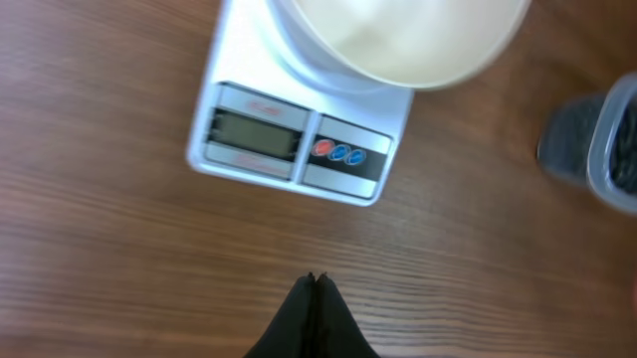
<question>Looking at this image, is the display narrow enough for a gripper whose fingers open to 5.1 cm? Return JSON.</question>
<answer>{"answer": true}</answer>
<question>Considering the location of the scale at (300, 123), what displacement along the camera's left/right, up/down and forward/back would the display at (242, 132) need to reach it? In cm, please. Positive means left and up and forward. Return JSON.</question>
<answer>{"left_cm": -3.9, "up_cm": 0.8, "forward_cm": 1.1}</answer>
